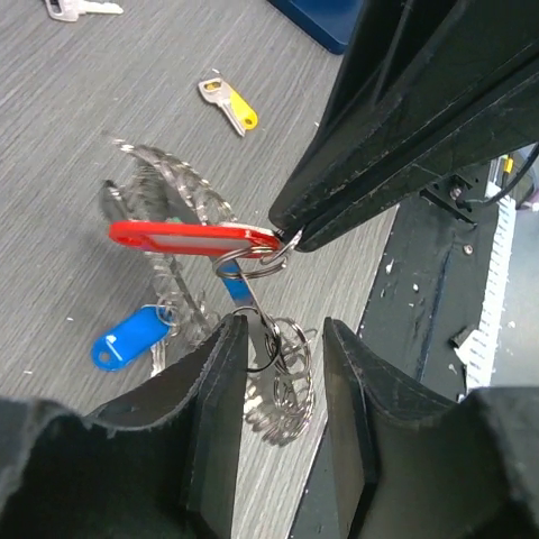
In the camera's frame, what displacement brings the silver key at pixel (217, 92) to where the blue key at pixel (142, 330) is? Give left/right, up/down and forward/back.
left 2.6 centimetres; down 17.3 centimetres; back 9.3 centimetres
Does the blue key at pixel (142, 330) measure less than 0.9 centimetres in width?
no
